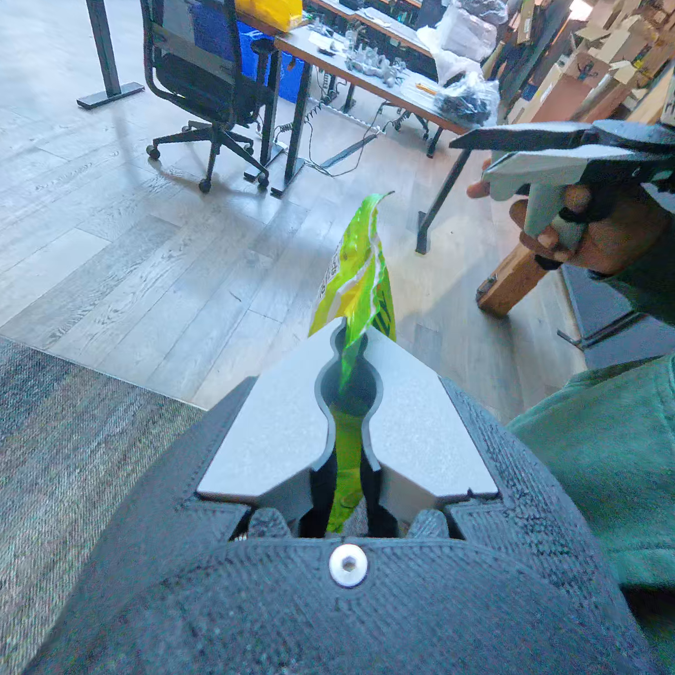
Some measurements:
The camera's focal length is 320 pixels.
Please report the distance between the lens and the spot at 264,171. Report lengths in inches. 82.5
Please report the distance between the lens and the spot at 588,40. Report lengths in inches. 188.8
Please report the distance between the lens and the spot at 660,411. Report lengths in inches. 6.6
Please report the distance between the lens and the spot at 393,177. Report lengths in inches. 114.4
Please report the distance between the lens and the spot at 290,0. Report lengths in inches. 63.3
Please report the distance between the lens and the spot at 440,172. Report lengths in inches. 131.8
